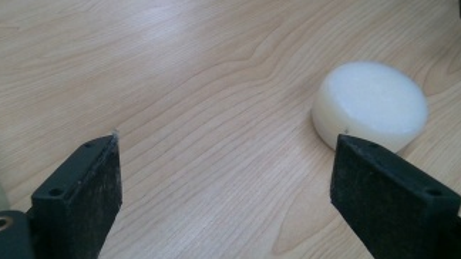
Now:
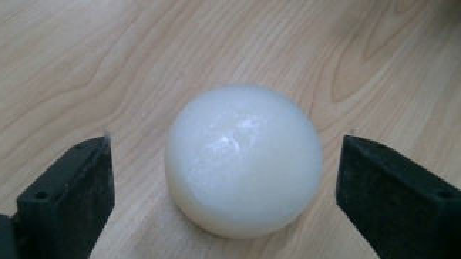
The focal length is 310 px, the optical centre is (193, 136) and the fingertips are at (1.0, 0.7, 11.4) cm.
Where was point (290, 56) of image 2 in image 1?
[391, 63]
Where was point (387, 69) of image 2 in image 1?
out of view
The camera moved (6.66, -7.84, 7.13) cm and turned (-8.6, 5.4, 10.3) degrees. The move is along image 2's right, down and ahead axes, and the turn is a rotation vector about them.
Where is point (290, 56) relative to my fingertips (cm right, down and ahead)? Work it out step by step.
Match in image 1: (391, 63)
Lens distortion: small
Corrected for the turn = (391, 63) rotated by (8.6, -5.4, -10.3) degrees = (342, -15)
Shift in y = -15 - 56 = -71 px
Pixels from centre = -15 - 136 = -151 px
Depth = (focal length * move down - pixels from centre * move ahead) / shift = (310 * (-7.84) - (-151) * 7.13) / (-71) = (-2430.4 - (-1076.63)) / (-71) = -1353.77 / (-71) = 19.1 cm
Right of the camera = (x - centre x) * depth / focal length = (290 - 193) * 19.1 / 310 = 6.0 cm
Down from the camera = (y - centre y) * depth / focal length = (56 - 136) * 19.1 / 310 = -4.9 cm
Offset = (right, down, depth) - fingertips = (6.0, -4.9, 19.1) - (1.0, 0.7, 11.4) = (5.0, -5.6, 7.7) cm
Between the fingers? no
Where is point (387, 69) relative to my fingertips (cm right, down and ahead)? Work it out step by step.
Match in image 1: out of view, so can't triangulate
Estimated depth ≈ 18.3 cm
Right of the camera ≈ 11.6 cm
Down from the camera ≈ -4.1 cm
Offset = (right, down, depth) - fingertips = (11.6, -4.1, 18.3) - (1.0, 0.7, 11.4) = (10.6, -4.8, 6.9) cm
Between the fingers? no
